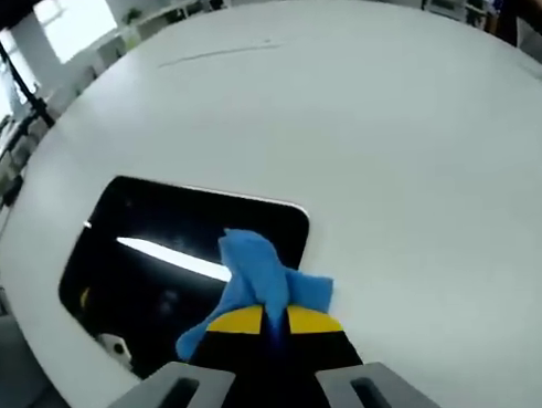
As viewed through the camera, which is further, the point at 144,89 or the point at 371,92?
the point at 144,89

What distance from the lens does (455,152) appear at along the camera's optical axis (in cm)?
16.8

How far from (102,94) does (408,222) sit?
693mm

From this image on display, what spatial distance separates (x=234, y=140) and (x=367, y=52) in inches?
10.73

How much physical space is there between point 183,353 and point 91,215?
0.196 meters

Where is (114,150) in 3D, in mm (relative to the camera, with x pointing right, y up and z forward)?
(-216, 74, 263)

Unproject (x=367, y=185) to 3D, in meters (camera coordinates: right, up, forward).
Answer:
(0.074, 0.014, 0.167)

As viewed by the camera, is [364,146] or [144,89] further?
[144,89]

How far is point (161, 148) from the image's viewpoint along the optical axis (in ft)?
0.779

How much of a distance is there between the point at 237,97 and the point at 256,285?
0.231m

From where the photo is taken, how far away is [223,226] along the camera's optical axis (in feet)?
0.541

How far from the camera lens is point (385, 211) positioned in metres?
0.153

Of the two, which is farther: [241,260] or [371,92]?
[371,92]

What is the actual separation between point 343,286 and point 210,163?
0.154 metres

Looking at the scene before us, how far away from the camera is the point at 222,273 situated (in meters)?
0.146

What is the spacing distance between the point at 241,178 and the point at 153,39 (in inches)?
38.13

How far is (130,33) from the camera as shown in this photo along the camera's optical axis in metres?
2.381

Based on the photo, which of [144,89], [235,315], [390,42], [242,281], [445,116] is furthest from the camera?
[144,89]

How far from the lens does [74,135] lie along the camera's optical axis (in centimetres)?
35.3

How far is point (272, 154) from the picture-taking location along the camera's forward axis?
7.88 inches

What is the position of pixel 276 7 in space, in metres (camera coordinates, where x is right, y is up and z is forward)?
(0.026, 0.678, 0.591)

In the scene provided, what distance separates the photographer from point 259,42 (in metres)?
0.370

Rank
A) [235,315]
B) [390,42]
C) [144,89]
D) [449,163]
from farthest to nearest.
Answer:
[144,89] → [390,42] → [449,163] → [235,315]
